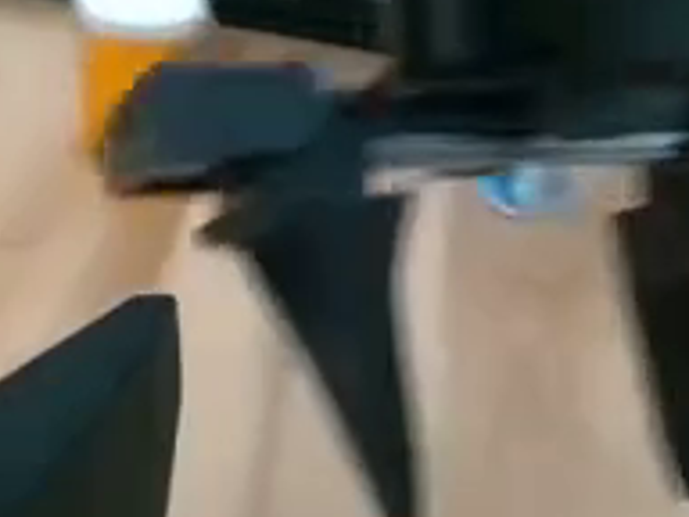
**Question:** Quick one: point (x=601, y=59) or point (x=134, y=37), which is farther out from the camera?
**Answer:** point (x=134, y=37)

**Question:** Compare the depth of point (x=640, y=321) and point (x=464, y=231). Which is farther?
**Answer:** point (x=464, y=231)

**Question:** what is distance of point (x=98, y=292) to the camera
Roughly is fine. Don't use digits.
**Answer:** three hundred seventy-nine millimetres

